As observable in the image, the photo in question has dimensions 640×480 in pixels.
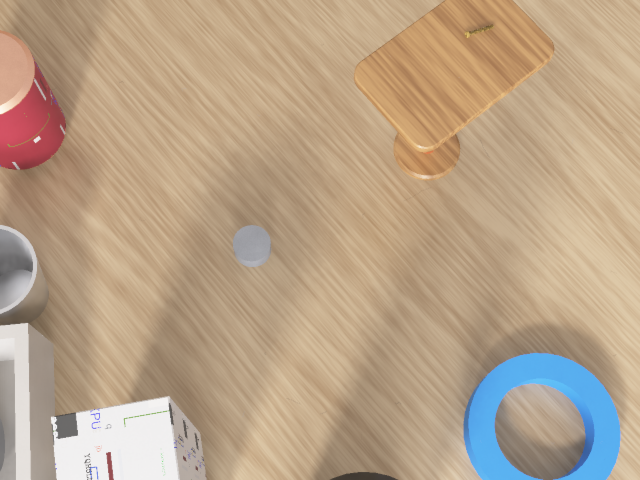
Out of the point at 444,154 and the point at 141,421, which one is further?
the point at 444,154

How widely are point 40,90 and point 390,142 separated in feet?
0.951

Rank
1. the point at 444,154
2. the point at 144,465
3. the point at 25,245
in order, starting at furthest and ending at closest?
the point at 444,154, the point at 25,245, the point at 144,465

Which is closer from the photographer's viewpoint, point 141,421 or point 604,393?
point 141,421

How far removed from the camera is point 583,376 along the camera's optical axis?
73.7 cm

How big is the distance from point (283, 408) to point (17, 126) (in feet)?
0.980

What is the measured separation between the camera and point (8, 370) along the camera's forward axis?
2.459 ft

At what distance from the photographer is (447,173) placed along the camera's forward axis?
2.649 ft

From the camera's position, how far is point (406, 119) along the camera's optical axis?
65.2 centimetres

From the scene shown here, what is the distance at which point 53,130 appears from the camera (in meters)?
0.781

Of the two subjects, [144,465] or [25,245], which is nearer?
[144,465]

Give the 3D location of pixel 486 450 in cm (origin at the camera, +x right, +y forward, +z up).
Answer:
(12.5, 71.8, -15.8)

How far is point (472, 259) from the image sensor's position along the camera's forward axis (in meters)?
0.789

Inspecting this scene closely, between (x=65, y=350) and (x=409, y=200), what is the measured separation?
1.003ft

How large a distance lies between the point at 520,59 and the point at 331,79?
0.214 meters

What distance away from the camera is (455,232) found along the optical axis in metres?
0.796

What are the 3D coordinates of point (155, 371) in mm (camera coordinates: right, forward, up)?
(-130, 755, -104)

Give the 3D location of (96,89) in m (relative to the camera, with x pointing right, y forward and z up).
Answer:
(-0.194, 0.829, 0.131)

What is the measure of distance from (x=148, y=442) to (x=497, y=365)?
32.0 cm

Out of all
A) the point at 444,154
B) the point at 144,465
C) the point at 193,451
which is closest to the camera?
the point at 144,465

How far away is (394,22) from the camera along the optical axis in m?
0.856

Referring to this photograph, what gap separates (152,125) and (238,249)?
0.462 ft

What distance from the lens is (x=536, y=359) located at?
740 millimetres
